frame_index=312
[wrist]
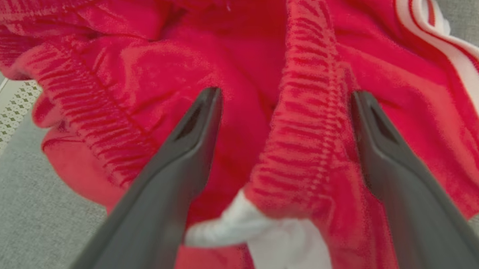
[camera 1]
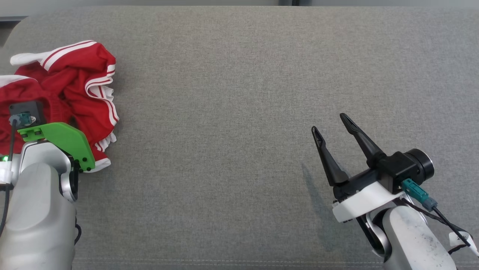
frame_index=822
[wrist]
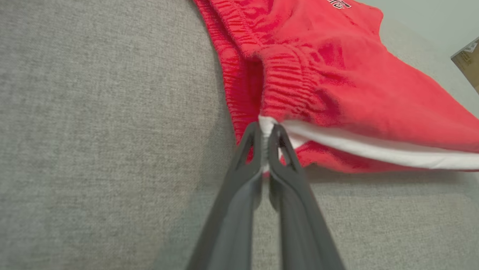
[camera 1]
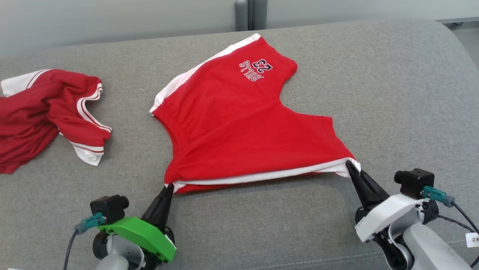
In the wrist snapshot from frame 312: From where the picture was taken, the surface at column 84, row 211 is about 174 millimetres away.
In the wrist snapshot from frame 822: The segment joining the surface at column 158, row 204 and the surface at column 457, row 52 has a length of 1342 millimetres.
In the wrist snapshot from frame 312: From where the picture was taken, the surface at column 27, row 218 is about 185 millimetres away.
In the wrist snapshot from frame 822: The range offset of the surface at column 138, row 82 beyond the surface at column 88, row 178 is 26 millimetres.
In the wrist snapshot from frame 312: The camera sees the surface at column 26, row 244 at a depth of 181 millimetres.
